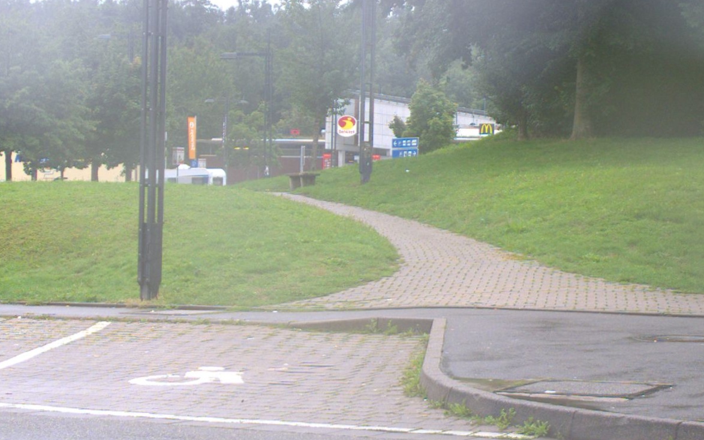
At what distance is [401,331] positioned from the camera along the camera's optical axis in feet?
62.4

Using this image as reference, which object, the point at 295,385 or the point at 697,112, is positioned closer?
the point at 295,385

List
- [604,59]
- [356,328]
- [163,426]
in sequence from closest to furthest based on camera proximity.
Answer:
1. [163,426]
2. [356,328]
3. [604,59]

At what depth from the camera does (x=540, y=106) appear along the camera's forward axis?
53.8 meters

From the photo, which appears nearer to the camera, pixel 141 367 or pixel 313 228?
pixel 141 367

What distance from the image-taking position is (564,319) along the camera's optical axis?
18887mm

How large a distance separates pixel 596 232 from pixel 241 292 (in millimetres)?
6763

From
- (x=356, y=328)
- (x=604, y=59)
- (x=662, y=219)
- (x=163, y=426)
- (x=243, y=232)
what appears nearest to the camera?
(x=163, y=426)

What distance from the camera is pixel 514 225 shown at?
105 ft

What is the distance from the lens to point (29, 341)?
1898 cm

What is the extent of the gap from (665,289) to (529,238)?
278 inches

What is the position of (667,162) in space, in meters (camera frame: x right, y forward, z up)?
(6.02, 39.37, 1.08)

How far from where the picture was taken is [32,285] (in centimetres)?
2524

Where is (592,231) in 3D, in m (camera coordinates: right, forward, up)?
(3.35, 28.72, -0.16)

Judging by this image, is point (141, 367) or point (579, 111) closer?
point (141, 367)

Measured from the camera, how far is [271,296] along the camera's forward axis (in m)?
23.0

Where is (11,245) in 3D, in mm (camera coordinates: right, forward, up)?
(-4685, 28171, -352)

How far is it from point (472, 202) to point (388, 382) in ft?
71.3

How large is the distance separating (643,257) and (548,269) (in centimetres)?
181

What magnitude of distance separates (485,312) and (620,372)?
17.8ft

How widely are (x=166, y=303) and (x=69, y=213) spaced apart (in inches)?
257

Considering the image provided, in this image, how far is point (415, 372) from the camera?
52.1 feet

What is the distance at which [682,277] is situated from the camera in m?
23.2
